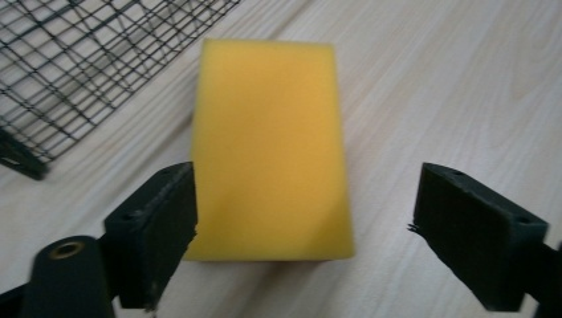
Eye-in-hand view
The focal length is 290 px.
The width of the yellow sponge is 6.8 centimeters.
